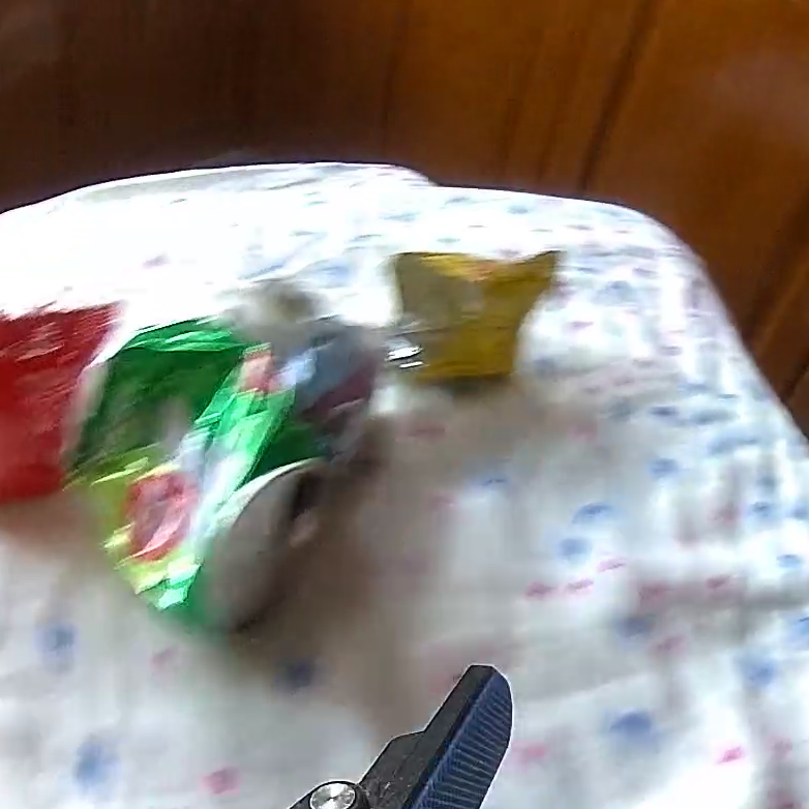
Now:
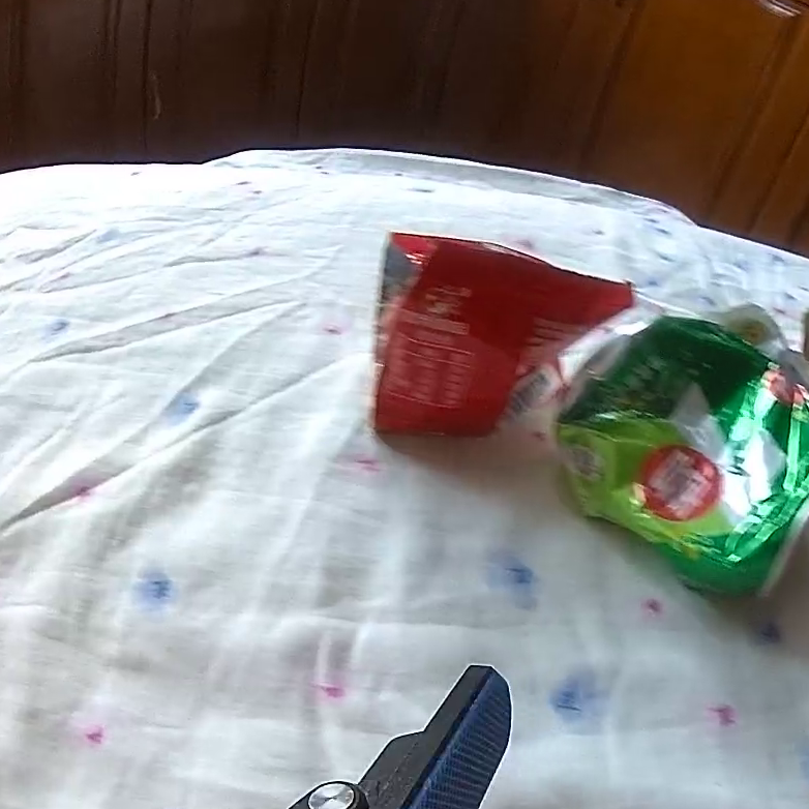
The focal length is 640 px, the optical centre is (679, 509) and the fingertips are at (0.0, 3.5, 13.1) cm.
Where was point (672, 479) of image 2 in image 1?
[150, 513]
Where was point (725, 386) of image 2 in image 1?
[211, 389]
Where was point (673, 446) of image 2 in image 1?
[152, 475]
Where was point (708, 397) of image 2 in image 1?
[193, 408]
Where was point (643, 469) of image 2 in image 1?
[130, 506]
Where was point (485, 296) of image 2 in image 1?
out of view
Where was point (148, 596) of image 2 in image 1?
out of view
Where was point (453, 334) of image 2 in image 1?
out of view
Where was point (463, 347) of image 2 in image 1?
out of view
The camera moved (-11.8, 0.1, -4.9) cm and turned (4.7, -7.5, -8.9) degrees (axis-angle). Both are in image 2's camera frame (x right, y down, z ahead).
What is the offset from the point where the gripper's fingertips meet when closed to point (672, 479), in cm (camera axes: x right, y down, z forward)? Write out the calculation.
In image 1: (150, 513)
Lens distortion: too large to triangulate
Estimated depth: about 19.1 cm
Right of the camera = (x - centre x) * depth / focal length = (672 - 679) * 19.1 / 640 = -0.2 cm
Down from the camera = (y - centre y) * depth / focal length = (479 - 509) * 19.1 / 640 = -0.9 cm
Offset = (right, down, depth) - fingertips = (-0.2, -0.9, 19.1) - (0.0, 3.5, 13.1) = (-0.2, -4.4, 6.0) cm
If I closed now, would that point be between the fingertips? no
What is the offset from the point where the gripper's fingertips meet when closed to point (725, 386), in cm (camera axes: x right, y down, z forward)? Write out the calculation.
In image 1: (211, 389)
Lens distortion: too large to triangulate
Estimated depth: about 20.2 cm
Right of the camera = (x - centre x) * depth / focal length = (725 - 679) * 20.2 / 640 = 1.5 cm
Down from the camera = (y - centre y) * depth / focal length = (386 - 509) * 20.2 / 640 = -3.9 cm
Offset = (right, down, depth) - fingertips = (1.5, -3.9, 20.2) - (0.0, 3.5, 13.1) = (1.5, -7.4, 7.1) cm
If I closed now, would that point be between the fingertips? no
